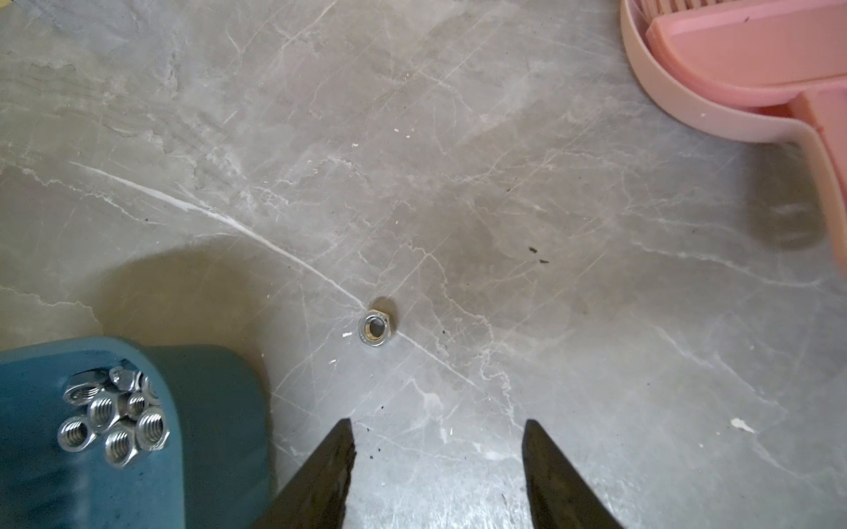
Please determine the vector pointing from the gripper's fingertips to the small hex nut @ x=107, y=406, with components in centimeters along the camera axes (x forward, y left, z up).
(10.1, 21.3, -3.6)
